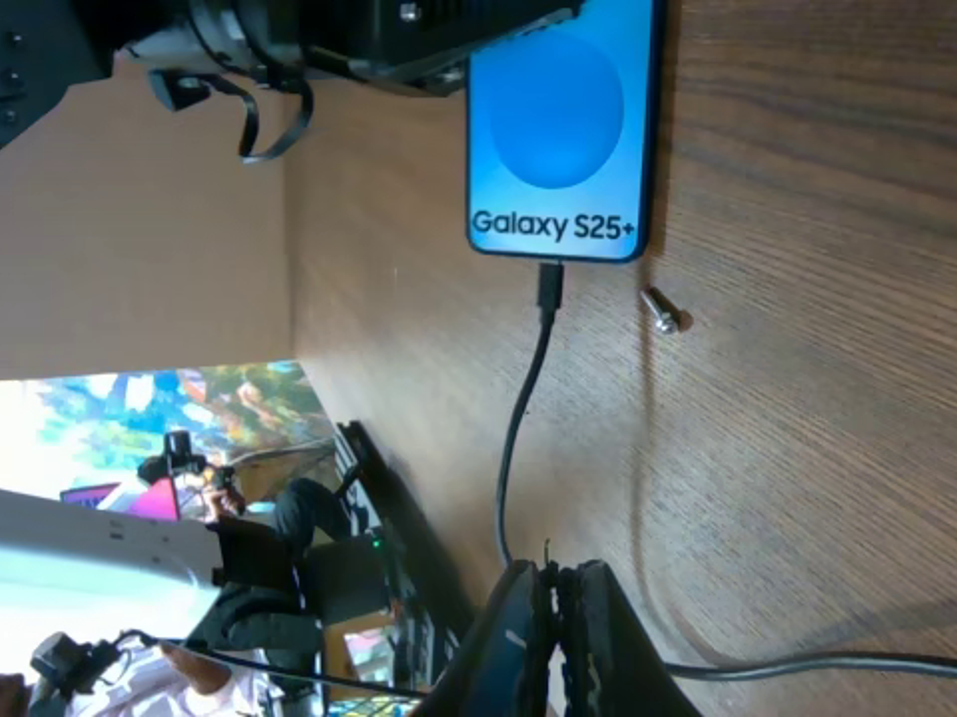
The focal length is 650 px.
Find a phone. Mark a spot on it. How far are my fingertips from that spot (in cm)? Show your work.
Where the fingertips would meet: pixel (547, 595), depth ≈ 9.5 cm
Phone: pixel (565, 80), depth ≈ 24.0 cm
Forward = object depth − fingertip depth = 24.0 − 9.5 = 14.5 cm
Right of the fingertips ≈ 0.6 cm
Down from the fingertips ≈ -13.8 cm
Total distance = √(forward² + right² + down²) = √(14.5² + 0.6² + (-13.8)²) = 20.0 cm
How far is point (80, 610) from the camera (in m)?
0.383
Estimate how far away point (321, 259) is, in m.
0.737
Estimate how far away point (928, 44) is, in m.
0.154
